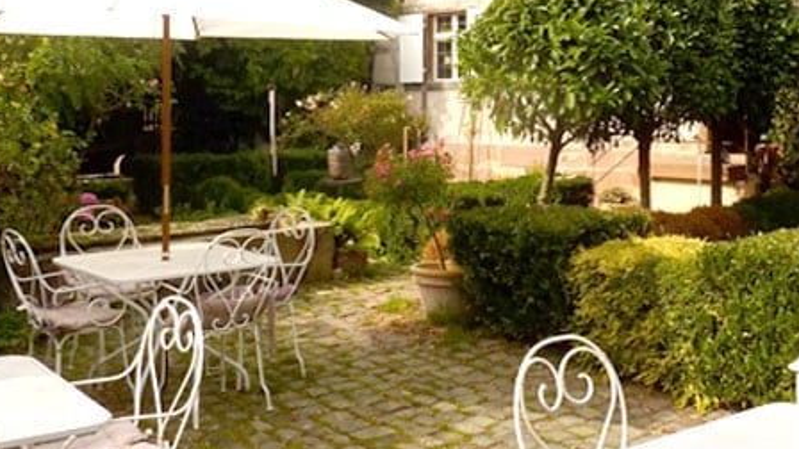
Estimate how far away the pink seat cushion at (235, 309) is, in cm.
566.8
